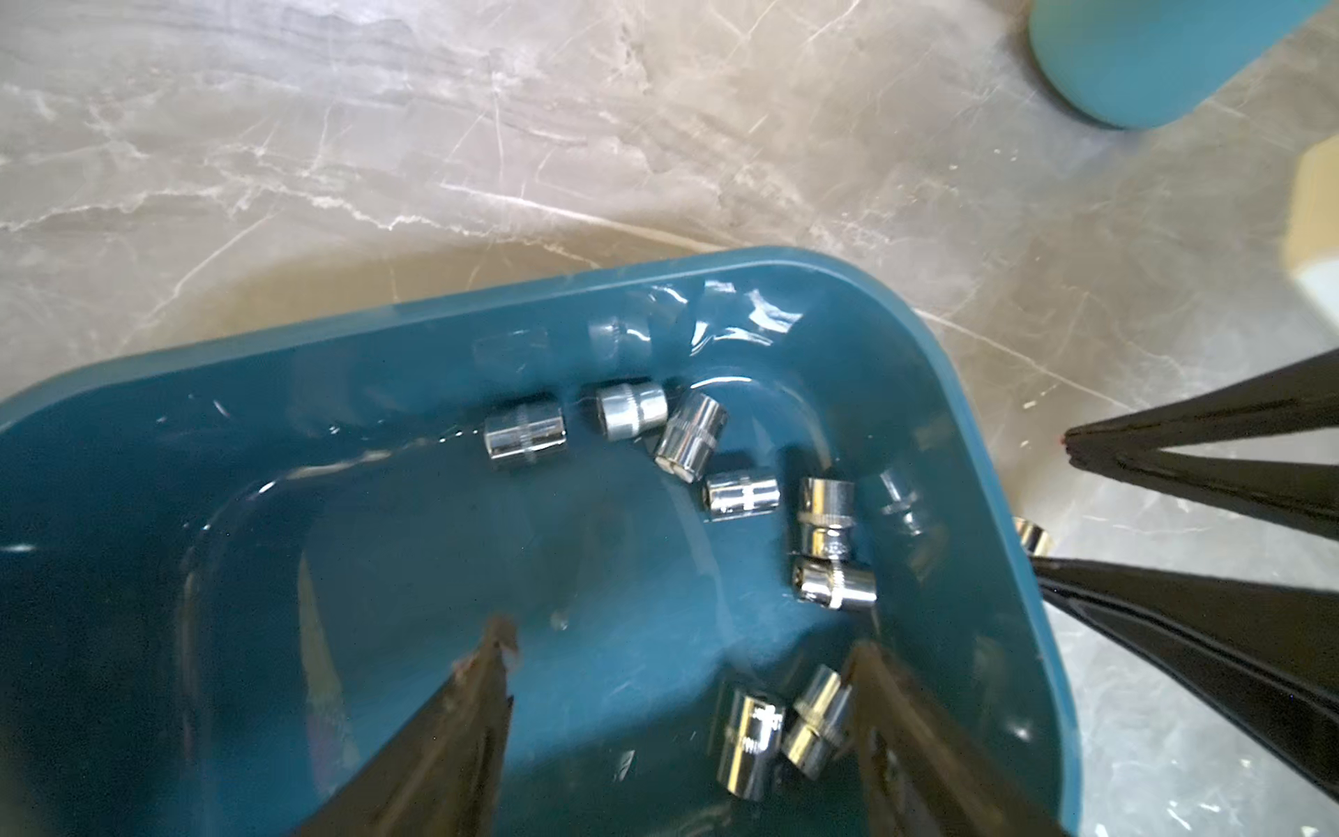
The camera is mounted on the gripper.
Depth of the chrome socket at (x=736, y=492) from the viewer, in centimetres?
About 16 centimetres from the camera.
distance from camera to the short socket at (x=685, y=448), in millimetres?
Looks like 162 millimetres.
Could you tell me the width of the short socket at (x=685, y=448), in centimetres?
Close to 2 centimetres.
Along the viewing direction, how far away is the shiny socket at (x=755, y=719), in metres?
Its depth is about 0.14 metres.
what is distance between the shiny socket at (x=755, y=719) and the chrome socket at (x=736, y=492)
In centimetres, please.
I get 7 centimetres.
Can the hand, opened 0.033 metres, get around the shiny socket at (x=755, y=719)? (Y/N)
Y
